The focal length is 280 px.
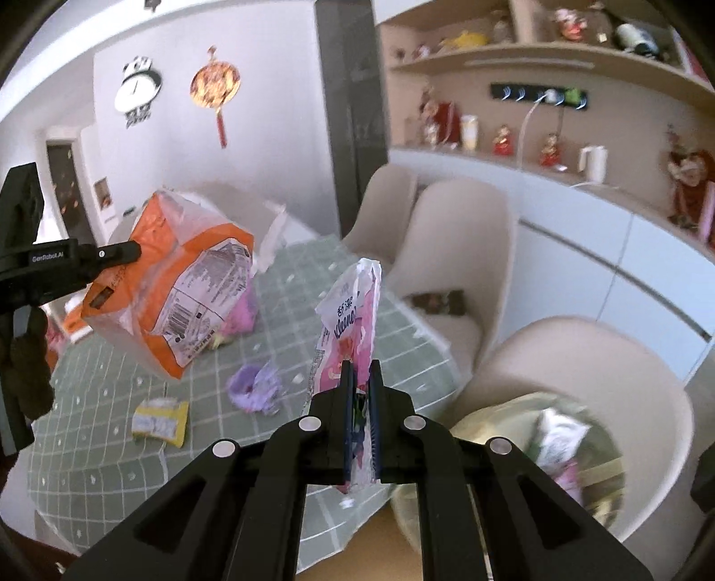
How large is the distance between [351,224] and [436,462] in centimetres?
223.7

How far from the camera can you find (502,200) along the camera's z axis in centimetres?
77.1

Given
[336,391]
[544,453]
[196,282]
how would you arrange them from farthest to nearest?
1. [544,453]
2. [196,282]
3. [336,391]

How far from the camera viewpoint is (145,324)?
0.547ft

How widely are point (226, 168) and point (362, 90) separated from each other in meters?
1.14

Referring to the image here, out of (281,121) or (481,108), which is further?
(281,121)

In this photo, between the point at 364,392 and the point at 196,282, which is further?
the point at 196,282

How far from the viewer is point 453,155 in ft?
3.39

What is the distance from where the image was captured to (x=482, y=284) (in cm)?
88.4

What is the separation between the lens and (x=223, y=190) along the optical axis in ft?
2.57

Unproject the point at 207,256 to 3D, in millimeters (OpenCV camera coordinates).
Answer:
(-121, -28, 199)

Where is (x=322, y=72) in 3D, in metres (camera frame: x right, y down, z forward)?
(-0.268, -1.708, 1.666)

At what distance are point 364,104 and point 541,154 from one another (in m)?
1.08

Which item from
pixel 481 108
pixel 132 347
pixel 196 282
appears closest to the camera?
pixel 132 347

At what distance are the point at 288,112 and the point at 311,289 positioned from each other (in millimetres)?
1905

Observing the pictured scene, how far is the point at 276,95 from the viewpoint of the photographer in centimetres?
168.2

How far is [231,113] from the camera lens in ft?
5.24

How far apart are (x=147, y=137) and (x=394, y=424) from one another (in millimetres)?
2316

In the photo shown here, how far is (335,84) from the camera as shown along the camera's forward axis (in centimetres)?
159.8

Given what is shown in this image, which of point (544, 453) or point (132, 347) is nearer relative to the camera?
point (132, 347)

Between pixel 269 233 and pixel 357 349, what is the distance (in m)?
0.79

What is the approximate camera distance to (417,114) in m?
1.35

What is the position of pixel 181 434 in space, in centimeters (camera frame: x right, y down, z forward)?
(-24.2, 19.5, 28.5)
